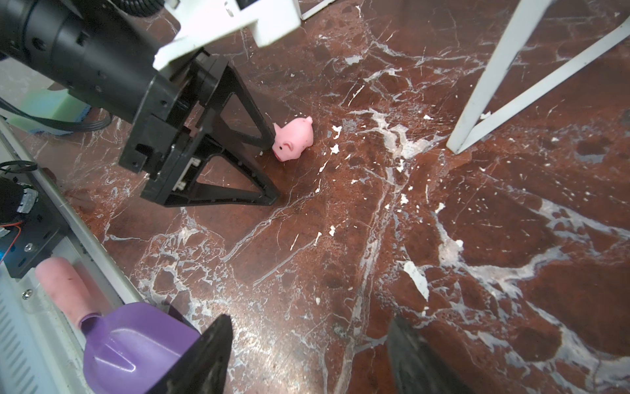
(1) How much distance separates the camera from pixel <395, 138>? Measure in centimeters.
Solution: Roughly 22.0 cm.
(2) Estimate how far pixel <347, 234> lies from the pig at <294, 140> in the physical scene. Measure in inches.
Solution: That's roughly 4.0 in.
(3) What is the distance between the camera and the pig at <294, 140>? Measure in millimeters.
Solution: The depth is 226 mm.
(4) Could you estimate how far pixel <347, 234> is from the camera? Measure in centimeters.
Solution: Pixel <347, 234> sits about 19.5 cm away.
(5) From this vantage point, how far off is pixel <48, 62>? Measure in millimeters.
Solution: That's 121 mm.
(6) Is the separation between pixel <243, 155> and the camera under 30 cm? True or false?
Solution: true
